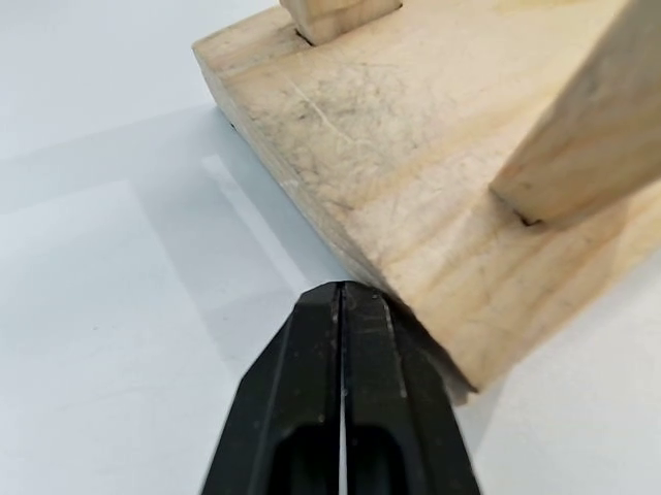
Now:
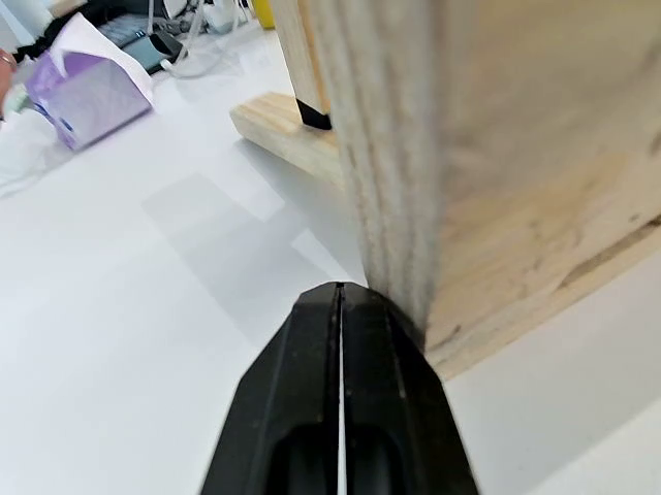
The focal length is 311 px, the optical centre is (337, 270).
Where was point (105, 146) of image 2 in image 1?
out of view
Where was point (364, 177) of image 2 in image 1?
moved
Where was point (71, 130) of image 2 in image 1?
out of view
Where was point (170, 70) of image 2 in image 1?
out of view
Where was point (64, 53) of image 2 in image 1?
out of view
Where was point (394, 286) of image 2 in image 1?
moved
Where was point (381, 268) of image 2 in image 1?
moved
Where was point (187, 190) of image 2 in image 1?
out of view
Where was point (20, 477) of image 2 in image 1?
out of view
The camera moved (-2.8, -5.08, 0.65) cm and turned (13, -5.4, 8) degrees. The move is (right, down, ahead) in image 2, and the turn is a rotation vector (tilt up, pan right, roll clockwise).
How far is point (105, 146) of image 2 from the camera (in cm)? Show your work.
In image 1: out of view, so can't triangulate
Depth ≈ 32.6 cm
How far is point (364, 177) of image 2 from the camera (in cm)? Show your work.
In image 1: it moved, so can't triangulate
Depth ≈ 6.5 cm
